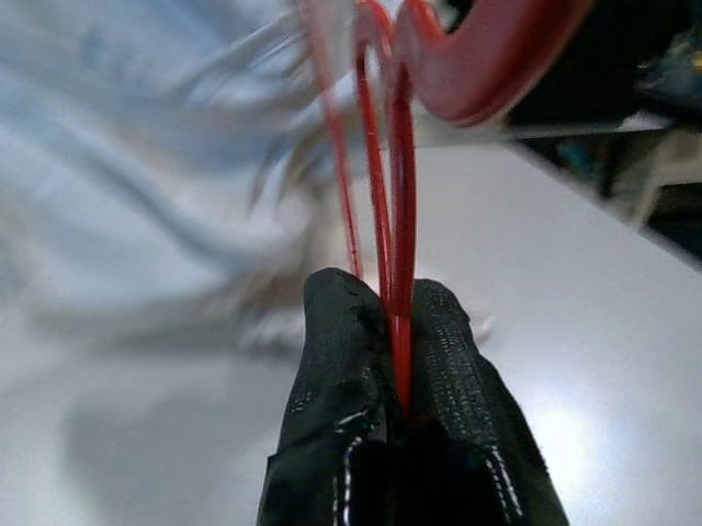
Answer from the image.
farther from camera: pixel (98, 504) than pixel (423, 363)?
yes

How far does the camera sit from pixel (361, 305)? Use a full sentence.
The depth of pixel (361, 305) is 7.4 centimeters.

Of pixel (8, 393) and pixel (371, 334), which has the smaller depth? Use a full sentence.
Between pixel (8, 393) and pixel (371, 334), the lens is nearest to pixel (371, 334).

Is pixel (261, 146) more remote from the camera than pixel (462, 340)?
yes

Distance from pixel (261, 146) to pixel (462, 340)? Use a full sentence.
The vector from pixel (462, 340) to pixel (261, 146) has a length of 21.4 centimeters.

